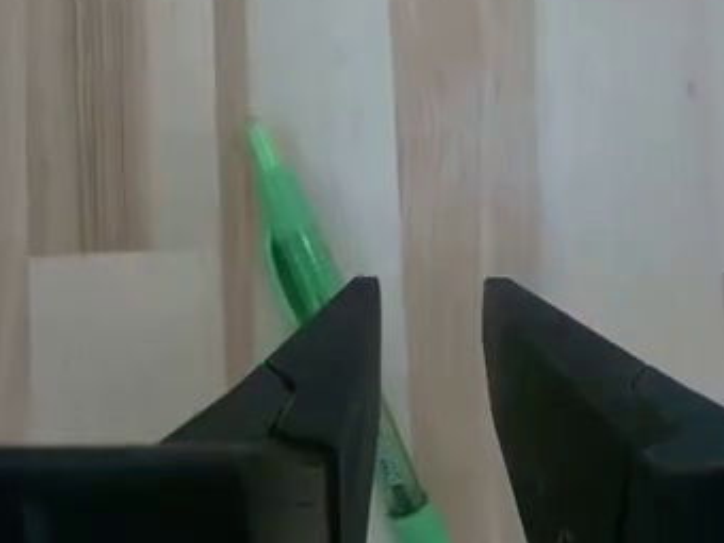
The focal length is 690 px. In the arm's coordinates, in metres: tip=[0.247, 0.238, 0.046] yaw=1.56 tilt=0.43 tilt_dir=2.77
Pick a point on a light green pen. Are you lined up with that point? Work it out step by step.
Light green pen: at (290, 235)
Spot straight below the gripper: (369, 272)
Error right in the picture ~ -0.019 m
Error up in the picture ~ 0.010 m
Picture right, in the arm's axes = (cos(yaw), sin(yaw)) = (cos(1.56), sin(1.56)) = (0.011, 1.000)
Picture up, in the arm's axes = (-sin(yaw), cos(yaw)) = (-1.000, 0.011)
Move = error right * picture right + error up * picture up = -0.019 * (0.011, 1.000) + 0.010 * (-1.000, 0.011) = (-0.010, -0.019) m
Target = tip + move = (0.247, 0.238) + (-0.010, -0.019) = (0.237, 0.219) m
Distance to move = sqrt((-0.010)**2 + (-0.019)**2) = 0.021 m
Lined up (within 0.02 m)? 0.021 >= 0.02, so no
